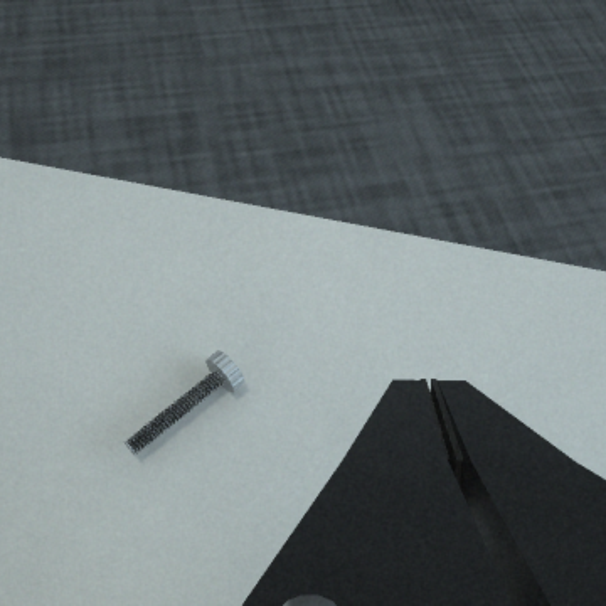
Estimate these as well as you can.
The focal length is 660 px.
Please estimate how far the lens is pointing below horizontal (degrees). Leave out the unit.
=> 58
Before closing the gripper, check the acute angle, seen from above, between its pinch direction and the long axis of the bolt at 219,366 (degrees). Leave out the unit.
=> 47
